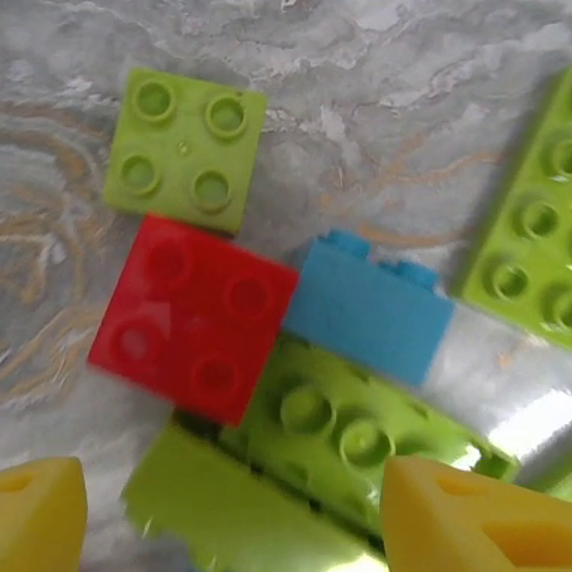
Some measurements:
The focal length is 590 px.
What is the separation between the fingertips and the blue lego at (377,314)? Give it in centimetres. Roughly is fine. Write numbers in words.
=> Five centimetres.
How far in the gripper's pointing direction does the lime brick at (188,133) lie beyond the fingertips? Give it in centimetres. Roughly is fine. Write numbers in words.
=> Six centimetres.
What horizontal-and-vertical displacement aligns the gripper with the lime brick at (188,133)? Give it in centimetres. Roughly is fine. Write numbers in words.
=> Left: one centimetre, then up: four centimetres.
